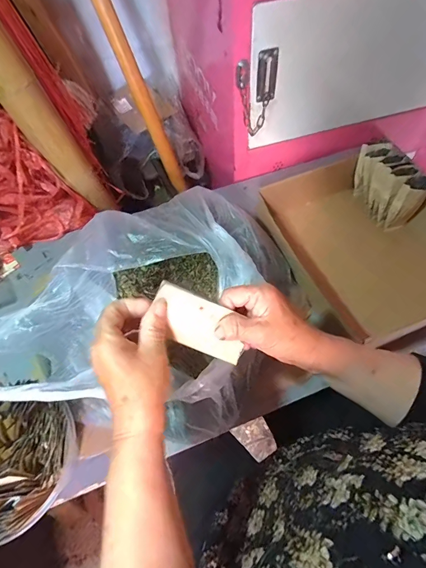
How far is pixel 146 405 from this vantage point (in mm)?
271

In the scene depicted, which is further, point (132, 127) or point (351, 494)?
point (132, 127)

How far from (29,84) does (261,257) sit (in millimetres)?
455

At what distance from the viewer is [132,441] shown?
263 millimetres

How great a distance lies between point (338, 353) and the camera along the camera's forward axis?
0.327 metres

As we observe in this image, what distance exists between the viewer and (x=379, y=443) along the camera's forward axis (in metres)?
0.273

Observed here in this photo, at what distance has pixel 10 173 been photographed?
0.571m

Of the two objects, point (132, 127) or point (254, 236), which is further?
point (132, 127)

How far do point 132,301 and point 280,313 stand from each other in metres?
0.146

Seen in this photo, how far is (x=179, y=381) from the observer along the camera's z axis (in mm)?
404

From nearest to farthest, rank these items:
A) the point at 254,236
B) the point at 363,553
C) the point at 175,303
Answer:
the point at 363,553
the point at 175,303
the point at 254,236

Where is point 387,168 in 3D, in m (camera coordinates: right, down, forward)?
(0.306, -0.203, 0.558)

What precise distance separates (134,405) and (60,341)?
0.180 meters

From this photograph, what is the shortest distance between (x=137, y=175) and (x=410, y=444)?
90.0 centimetres

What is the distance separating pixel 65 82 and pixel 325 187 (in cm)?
68.2

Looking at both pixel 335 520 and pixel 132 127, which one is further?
pixel 132 127

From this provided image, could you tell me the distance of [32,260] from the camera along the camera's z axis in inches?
24.90

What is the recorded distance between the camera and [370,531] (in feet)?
0.696

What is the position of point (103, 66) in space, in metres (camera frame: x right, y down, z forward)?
(-0.326, -0.650, 0.968)

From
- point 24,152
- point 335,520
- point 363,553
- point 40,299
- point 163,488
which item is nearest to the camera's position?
point 363,553

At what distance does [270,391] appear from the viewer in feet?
1.560

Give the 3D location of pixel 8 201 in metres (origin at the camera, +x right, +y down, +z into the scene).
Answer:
(-0.369, -0.150, 0.594)

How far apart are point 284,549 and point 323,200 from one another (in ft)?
2.005
